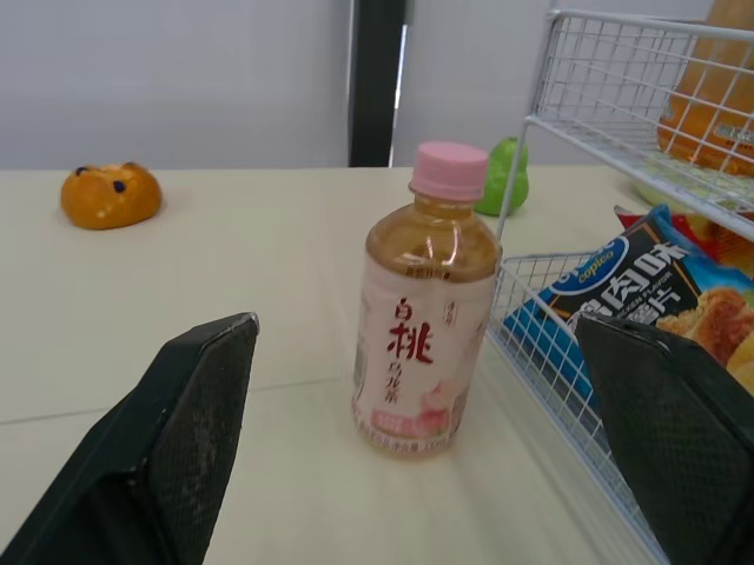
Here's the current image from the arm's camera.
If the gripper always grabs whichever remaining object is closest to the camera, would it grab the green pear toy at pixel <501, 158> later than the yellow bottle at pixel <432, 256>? Yes
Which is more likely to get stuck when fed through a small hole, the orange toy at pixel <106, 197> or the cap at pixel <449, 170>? The orange toy
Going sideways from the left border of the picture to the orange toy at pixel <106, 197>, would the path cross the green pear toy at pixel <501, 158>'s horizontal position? No
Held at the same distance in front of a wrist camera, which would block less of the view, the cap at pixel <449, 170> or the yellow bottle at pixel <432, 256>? The cap
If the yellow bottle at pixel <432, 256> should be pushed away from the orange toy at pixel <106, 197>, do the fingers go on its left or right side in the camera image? Left
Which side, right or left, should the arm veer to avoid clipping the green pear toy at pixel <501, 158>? Left
